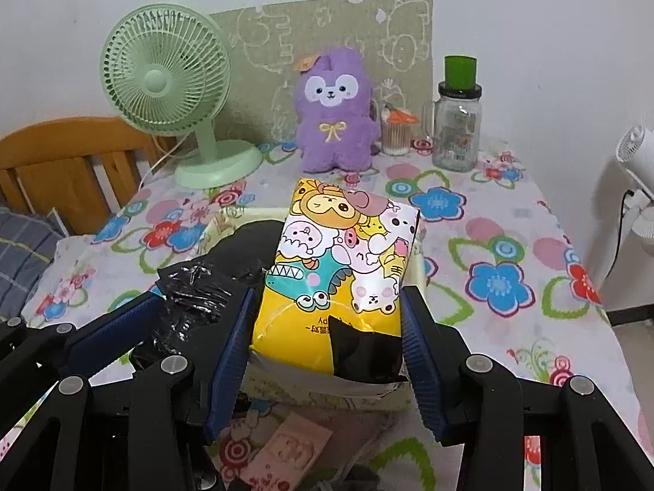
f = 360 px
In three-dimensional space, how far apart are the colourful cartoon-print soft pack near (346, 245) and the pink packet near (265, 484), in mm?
About 214 mm, straight-line.
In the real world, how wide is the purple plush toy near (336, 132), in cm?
12.6 cm wide.
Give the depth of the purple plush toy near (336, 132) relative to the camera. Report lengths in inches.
I'd say 22.7 in.
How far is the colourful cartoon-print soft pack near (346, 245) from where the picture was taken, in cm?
It's 12.1 cm away.
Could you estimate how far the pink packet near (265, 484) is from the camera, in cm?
20.2 cm from the camera.
